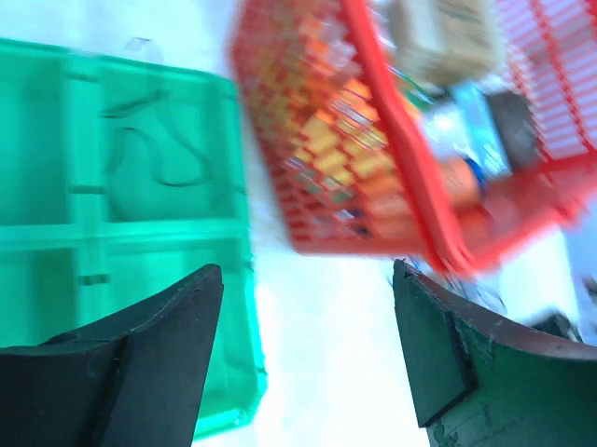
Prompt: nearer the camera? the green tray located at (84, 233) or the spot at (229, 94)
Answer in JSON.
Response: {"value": "green tray located at (84, 233)"}

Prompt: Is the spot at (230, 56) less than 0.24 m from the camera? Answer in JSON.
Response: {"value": false}

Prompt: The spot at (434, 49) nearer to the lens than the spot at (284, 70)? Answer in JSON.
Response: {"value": false}

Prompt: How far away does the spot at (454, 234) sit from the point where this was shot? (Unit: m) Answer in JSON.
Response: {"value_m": 0.20}

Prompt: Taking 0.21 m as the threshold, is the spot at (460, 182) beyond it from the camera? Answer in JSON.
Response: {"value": true}

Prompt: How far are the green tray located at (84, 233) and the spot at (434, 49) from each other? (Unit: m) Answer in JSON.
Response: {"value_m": 0.37}

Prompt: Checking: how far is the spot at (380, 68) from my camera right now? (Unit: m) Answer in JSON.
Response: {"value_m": 0.21}

